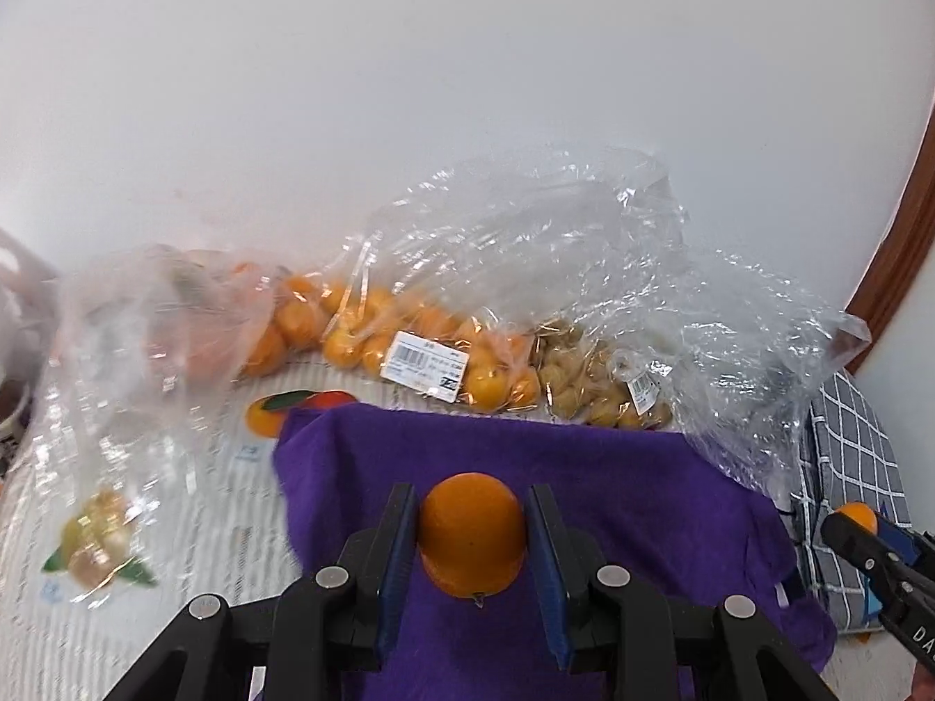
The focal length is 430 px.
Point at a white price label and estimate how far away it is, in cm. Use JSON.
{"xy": [427, 368], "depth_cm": 30.7}
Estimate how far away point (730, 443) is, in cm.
29.9
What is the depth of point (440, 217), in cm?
30.1
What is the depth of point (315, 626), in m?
0.063
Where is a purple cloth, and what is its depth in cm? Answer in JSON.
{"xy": [616, 501], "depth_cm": 28.2}
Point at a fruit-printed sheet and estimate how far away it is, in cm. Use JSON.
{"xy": [151, 530], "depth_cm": 18.9}
